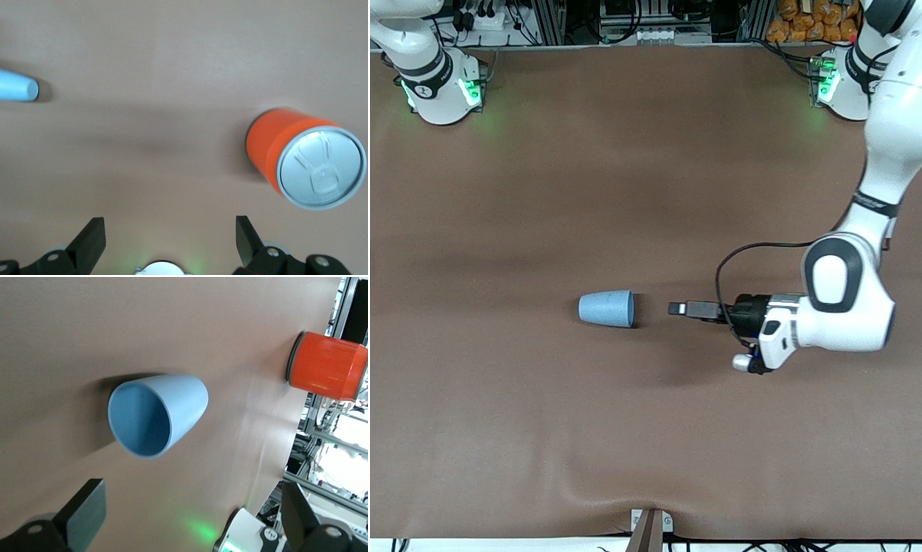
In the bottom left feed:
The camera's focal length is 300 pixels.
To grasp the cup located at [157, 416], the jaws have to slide left.
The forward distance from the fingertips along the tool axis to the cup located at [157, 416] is 17.7 centimetres.
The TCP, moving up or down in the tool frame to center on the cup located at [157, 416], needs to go 1.1 centimetres up.
